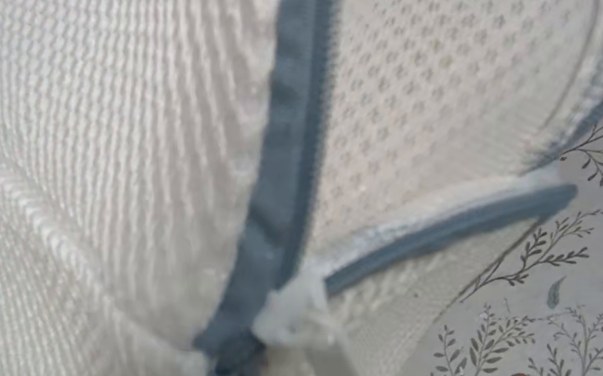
[request] Quick one: depth of the spot at (212, 137)?
[reply] 66 millimetres.
[request] Distance, the spot at (189, 341) to the spot at (229, 29)?
[reply] 39 millimetres.
[request] What distance separates the spot at (189, 341) from the camera?
[reply] 69 millimetres.
[request] distance camera the spot at (554, 326)
[reply] 401 millimetres.
[request] Which is further into the scene, the spot at (480, 37) or the spot at (229, 29)?
[reply] The spot at (480, 37).
